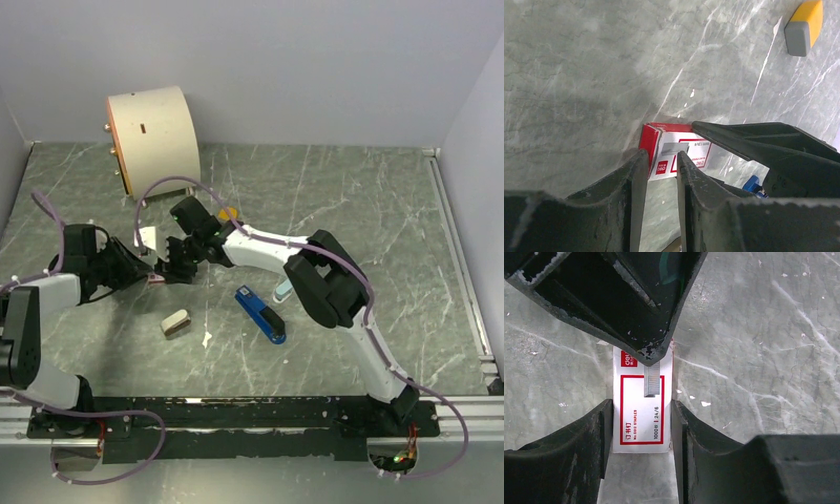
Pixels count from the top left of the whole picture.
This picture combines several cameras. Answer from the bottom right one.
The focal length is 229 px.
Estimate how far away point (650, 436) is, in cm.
14.2
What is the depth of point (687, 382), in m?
0.159
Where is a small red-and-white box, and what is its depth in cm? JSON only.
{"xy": [640, 428], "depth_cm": 14.1}
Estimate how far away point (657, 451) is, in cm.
14.3
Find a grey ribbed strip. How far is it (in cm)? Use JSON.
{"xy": [653, 381], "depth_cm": 14.0}
